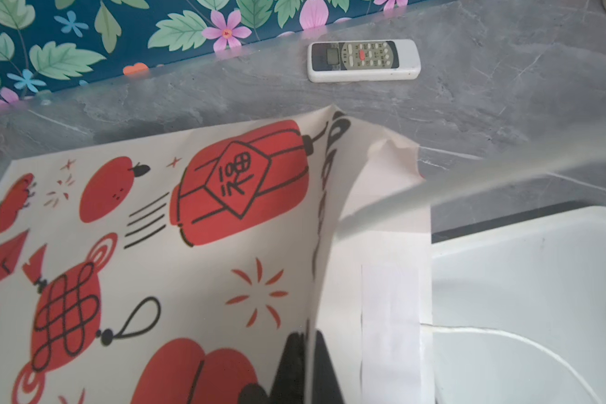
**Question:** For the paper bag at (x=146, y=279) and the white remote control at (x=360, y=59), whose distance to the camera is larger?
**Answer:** the white remote control

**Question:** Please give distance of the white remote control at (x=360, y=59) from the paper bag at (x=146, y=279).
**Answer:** ~31.1 centimetres

